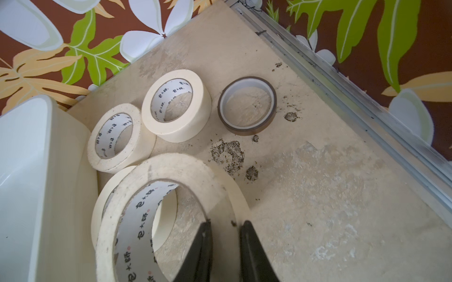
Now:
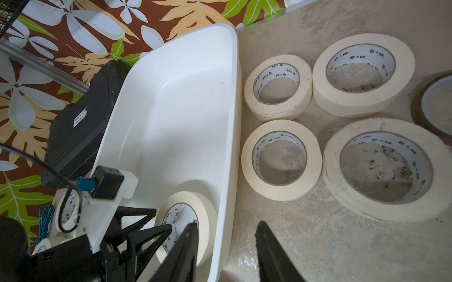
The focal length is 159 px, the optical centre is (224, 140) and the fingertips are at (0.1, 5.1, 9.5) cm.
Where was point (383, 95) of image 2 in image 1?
[190, 116]
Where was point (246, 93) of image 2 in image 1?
[89, 155]
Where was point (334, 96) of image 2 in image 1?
[159, 129]
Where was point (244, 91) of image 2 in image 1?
[87, 153]
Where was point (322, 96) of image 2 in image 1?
[153, 132]
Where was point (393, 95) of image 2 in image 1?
[196, 114]
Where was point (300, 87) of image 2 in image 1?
[134, 130]
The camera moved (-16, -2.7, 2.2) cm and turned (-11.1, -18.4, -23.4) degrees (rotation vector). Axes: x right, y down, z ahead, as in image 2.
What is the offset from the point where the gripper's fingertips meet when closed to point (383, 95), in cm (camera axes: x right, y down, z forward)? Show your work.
In image 1: (190, 116)
Lens distortion: small
Without the rotation = (190, 116) rotated by (11.1, 18.4, 23.4) degrees = (259, 82)
Parallax in x = 259 - 383 = -124 px
Pixels from centre = 259 - 224 = 35 px
Depth = (focal length * move right - pixels from centre * move ahead) / parallax = (159 * (-16) - 35 * 2.2) / (-124) = (-2544 - 77) / (-124) = -2621 / (-124) = 21.1 cm
Right of the camera: about 21.2 cm
Down from the camera: about -5.6 cm
From the fingertips = (right, down, depth) - fingertips = (21.2, -5.6, 21.1) - (0.1, 5.1, 9.5) = (21.1, -10.7, 11.6) cm
Between the fingers? no
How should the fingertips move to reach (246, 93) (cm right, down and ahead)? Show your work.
In image 1: (89, 155)
Lens distortion: small
Without the rotation = (89, 155) rotated by (11.1, 18.4, 23.4) degrees = (166, 87)
Parallax in x = 166 - 246 = -80 px
Pixels from centre = 166 - 224 = -58 px
Depth = (focal length * move right - pixels from centre * move ahead) / parallax = (159 * (-16) - (-58) * 2.2) / (-80) = (-2544 - (-127.6)) / (-80) = -2416.4 / (-80) = 30.2 cm
Right of the camera: about 4.1 cm
Down from the camera: about -8.3 cm
From the fingertips = (right, down, depth) - fingertips = (4.1, -8.3, 30.2) - (0.1, 5.1, 9.5) = (4.0, -13.4, 20.7) cm
Between the fingers? no
